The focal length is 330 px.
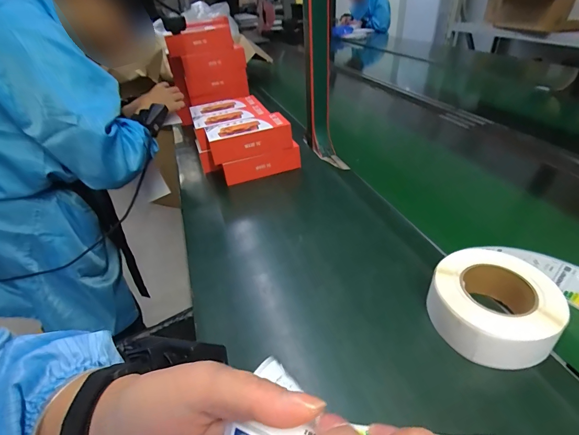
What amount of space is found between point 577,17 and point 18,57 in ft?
8.566

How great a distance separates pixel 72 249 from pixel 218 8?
146.6 cm

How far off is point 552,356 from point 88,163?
2.435 ft

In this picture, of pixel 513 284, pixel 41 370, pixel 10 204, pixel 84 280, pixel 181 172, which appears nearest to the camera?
pixel 41 370

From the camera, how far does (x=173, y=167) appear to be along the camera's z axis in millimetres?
1595

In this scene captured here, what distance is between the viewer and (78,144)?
556mm

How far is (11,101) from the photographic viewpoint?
0.515 metres

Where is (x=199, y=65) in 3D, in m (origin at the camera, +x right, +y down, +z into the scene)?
(-0.249, -0.419, 0.897)

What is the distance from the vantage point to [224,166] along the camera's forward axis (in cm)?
72.4

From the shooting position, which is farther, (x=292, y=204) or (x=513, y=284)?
(x=292, y=204)

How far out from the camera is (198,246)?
0.581m

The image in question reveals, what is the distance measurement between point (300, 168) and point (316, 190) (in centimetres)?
10.9

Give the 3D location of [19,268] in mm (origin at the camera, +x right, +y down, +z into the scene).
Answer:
(-518, 97, 626)

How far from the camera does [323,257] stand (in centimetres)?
52.7

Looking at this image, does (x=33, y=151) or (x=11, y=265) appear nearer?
(x=33, y=151)

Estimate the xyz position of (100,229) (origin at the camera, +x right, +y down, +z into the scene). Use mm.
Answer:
(-406, 26, 702)

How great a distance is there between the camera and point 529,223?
2228 millimetres

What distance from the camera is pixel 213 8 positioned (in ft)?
5.149

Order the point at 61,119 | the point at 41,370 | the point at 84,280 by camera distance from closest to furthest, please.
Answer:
the point at 41,370
the point at 61,119
the point at 84,280

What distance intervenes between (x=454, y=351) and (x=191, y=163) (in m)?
0.731

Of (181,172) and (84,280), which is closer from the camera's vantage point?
(84,280)

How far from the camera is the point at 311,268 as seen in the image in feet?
1.682

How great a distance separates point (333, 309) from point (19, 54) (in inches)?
23.99
